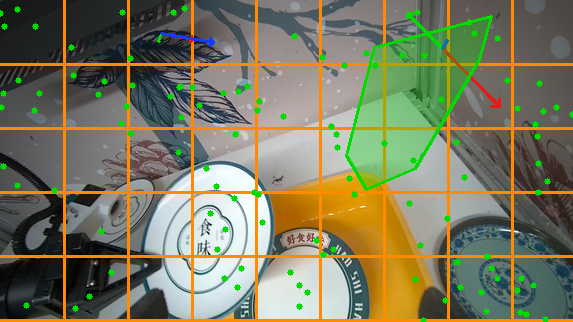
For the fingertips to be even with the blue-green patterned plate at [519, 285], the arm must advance 5.9 inches.
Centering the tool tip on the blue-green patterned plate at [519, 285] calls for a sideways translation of 10.7 inches right.
